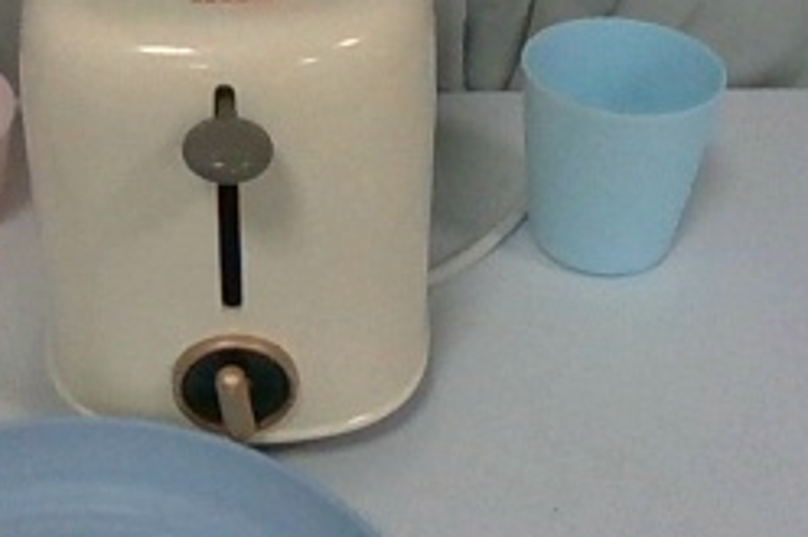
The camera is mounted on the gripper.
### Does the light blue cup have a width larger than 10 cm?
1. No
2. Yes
1

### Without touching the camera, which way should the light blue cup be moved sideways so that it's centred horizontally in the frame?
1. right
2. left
2

